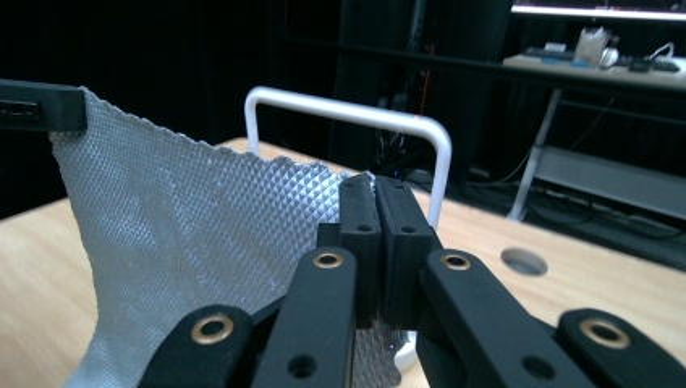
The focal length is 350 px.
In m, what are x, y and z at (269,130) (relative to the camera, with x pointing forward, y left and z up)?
(1.576, 0.327, 0.285)

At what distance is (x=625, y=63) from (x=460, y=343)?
1.360 meters

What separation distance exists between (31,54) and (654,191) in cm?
200.1

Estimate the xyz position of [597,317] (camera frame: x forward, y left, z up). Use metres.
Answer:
(0.057, -0.042, -0.020)

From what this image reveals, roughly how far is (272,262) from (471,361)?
92 mm

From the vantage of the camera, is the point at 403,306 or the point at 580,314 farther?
the point at 403,306

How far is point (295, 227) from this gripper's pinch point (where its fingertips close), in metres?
0.026

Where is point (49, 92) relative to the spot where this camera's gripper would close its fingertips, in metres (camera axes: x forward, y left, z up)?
(0.050, 0.145, 0.053)

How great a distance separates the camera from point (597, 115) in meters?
1.551

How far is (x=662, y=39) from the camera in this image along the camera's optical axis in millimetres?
1272

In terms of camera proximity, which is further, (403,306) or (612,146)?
(612,146)

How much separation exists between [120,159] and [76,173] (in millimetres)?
31

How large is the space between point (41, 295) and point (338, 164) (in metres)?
1.491

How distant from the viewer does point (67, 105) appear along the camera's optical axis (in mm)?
167

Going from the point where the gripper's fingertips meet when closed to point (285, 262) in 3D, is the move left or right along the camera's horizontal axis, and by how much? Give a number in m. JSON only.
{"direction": "left", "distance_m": 0.030}

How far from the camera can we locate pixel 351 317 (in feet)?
0.188

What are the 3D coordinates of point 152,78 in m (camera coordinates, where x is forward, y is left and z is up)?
(1.144, 0.620, 0.378)

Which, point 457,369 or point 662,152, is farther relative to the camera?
point 662,152

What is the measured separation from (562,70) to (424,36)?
3.439ft

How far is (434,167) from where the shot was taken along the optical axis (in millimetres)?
2125

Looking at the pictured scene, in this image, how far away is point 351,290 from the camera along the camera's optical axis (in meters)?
0.062

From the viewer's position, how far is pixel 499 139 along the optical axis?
1.888 m

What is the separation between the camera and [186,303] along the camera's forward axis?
17.6cm

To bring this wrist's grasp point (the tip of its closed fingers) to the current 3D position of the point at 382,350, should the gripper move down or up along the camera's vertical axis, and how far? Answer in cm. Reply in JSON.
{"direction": "down", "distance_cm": 3.7}

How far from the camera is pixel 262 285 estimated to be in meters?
0.145

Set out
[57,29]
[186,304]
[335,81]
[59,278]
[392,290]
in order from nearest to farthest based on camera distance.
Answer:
[392,290]
[186,304]
[59,278]
[57,29]
[335,81]

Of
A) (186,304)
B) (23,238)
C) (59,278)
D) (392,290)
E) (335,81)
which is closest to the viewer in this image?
(392,290)
